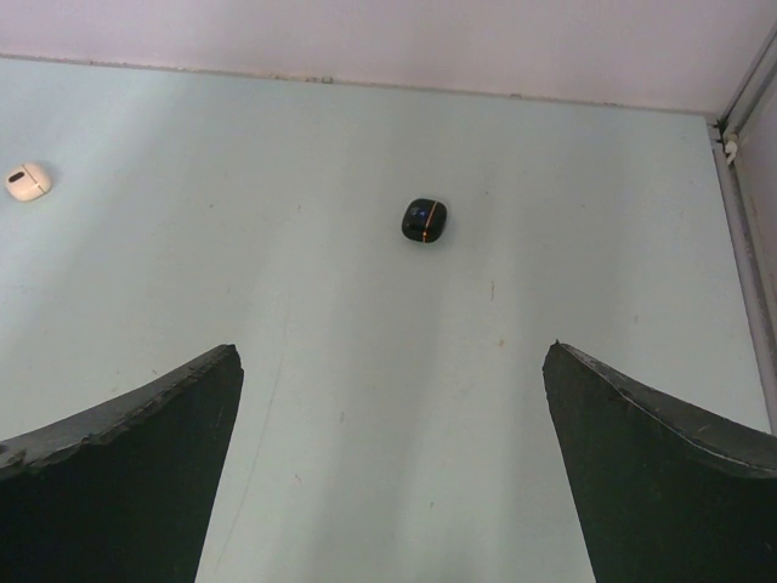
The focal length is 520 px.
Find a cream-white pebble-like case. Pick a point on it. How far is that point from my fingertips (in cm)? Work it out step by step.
Where the fingertips would meet: pixel (392, 354), depth ≈ 14.9 cm
Cream-white pebble-like case: pixel (27, 181), depth ≈ 61.3 cm
Ahead = object depth − fingertip depth = 61.3 − 14.9 = 46.4 cm
Right of the fingertips ≈ -43.4 cm
Down from the fingertips ≈ -15.0 cm
Total distance = √(ahead² + right² + down²) = √(46.4² + (-43.4)² + (-15.0)²) = 65.3 cm
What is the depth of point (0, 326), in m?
0.53
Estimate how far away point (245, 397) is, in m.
0.47
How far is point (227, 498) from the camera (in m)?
0.42
